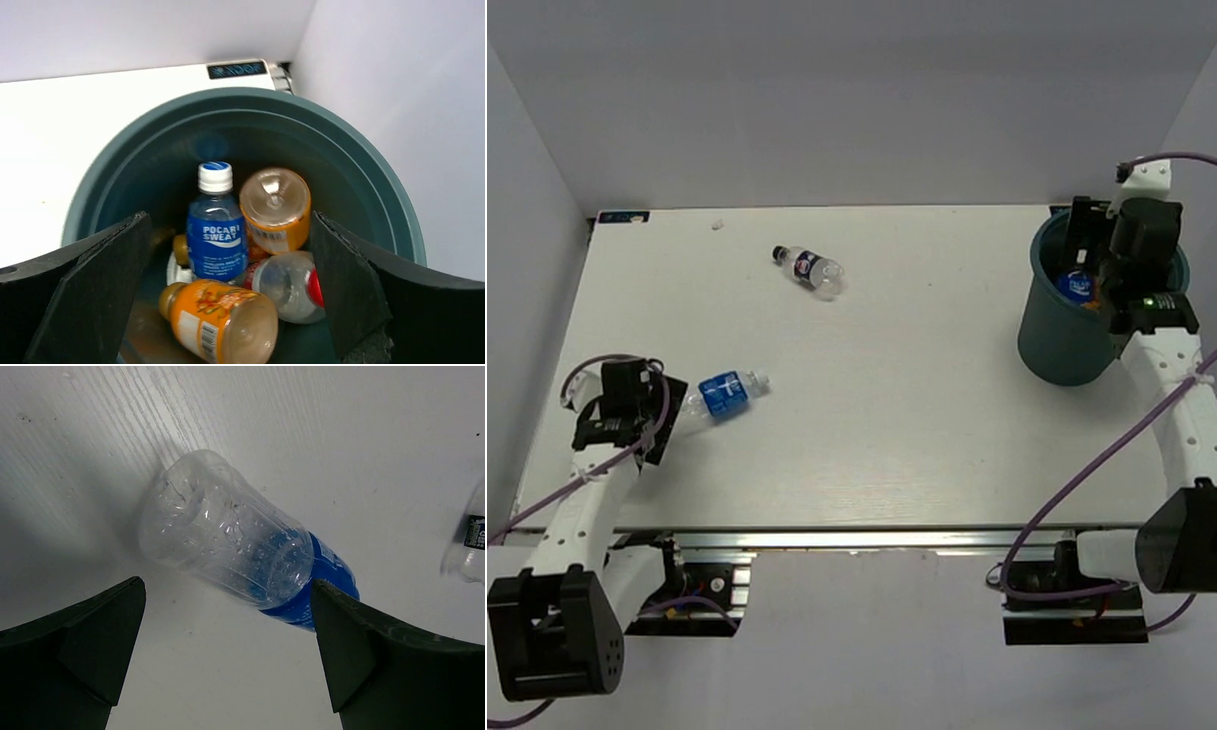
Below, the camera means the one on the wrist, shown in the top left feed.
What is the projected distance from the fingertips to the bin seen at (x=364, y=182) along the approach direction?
6.6 cm
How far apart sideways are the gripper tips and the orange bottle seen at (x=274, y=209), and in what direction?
Right 3.4 cm
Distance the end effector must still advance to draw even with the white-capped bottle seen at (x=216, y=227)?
6.1 cm
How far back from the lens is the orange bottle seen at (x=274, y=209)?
25.8 cm
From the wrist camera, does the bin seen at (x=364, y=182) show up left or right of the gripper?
Right
